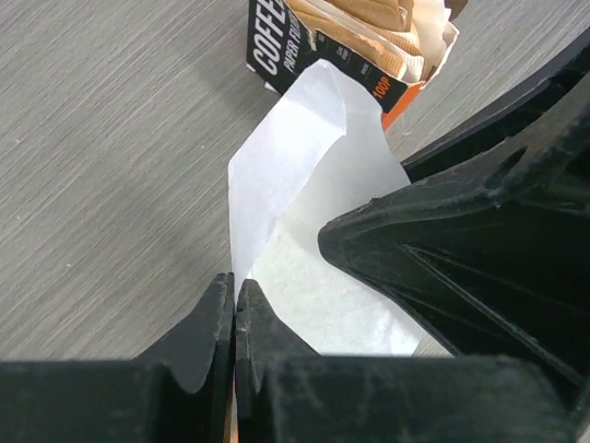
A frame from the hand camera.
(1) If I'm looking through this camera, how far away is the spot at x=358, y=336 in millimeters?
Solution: 159 mm
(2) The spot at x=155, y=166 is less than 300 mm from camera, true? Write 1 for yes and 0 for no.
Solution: 0
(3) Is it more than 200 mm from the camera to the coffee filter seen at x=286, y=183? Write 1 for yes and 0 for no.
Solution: 0
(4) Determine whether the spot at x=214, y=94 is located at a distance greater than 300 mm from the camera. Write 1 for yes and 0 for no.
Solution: 1
